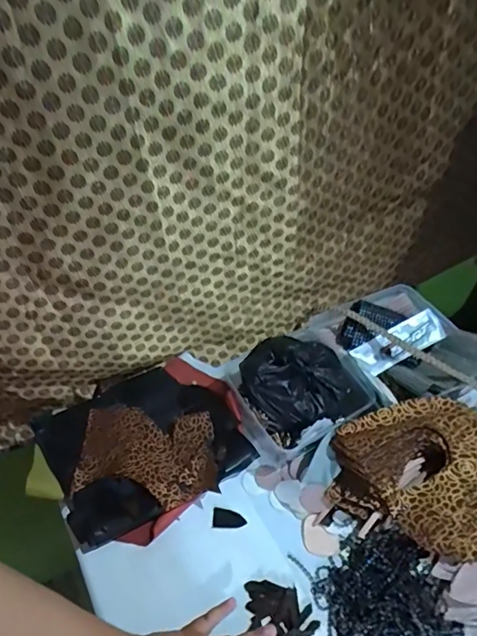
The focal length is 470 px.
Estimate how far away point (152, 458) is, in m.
0.622
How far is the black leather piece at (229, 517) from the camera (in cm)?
60.7
